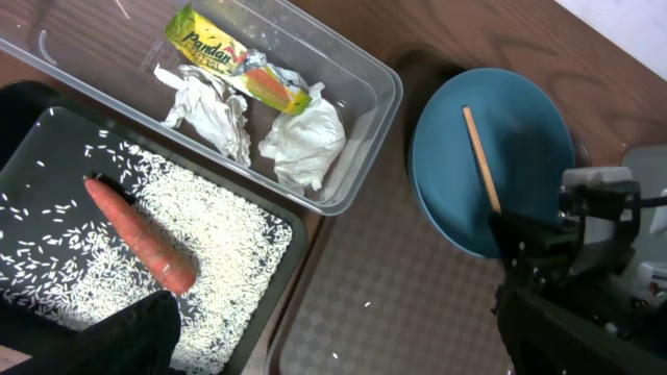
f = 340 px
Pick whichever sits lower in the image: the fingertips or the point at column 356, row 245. the fingertips
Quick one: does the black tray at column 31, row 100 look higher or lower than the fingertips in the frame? higher
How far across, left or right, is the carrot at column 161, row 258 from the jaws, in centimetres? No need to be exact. left 15 centimetres
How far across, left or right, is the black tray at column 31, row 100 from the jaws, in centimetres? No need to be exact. left 25 centimetres
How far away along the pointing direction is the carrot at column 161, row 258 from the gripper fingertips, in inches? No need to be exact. 6 inches
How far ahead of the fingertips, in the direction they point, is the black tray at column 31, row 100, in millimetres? 209 millimetres
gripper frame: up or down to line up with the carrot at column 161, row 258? down
